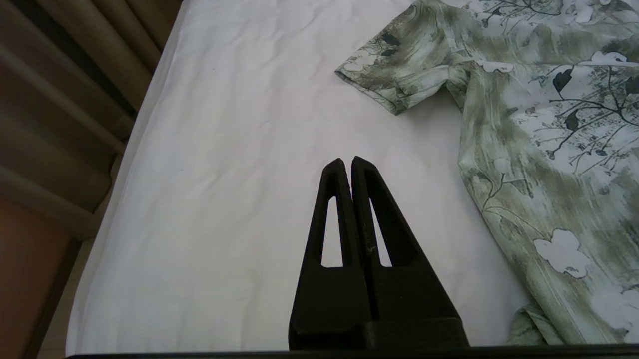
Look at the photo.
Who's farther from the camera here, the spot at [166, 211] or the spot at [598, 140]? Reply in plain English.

Of the spot at [166, 211] and the spot at [598, 140], the one farther from the camera is the spot at [166, 211].

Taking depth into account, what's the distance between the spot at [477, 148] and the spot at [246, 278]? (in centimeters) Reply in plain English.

Straight-line distance, the spot at [477, 148] to the spot at [246, 278]: 26.1 centimeters.

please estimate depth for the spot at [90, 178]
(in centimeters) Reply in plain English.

The spot at [90, 178] appears at a camera distance of 122.4 centimeters.

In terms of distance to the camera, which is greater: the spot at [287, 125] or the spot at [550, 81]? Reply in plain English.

Comparing how far the spot at [287, 125] and the spot at [550, 81] are from the camera, the farther is the spot at [287, 125].

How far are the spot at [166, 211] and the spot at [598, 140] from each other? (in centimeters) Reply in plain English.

In the real scene, the spot at [166, 211] and the spot at [598, 140] are separated by 45.9 centimeters, point to point.

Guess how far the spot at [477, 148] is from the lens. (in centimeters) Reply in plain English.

Relative to the camera, the spot at [477, 148] sits at a depth of 31.8 centimeters.

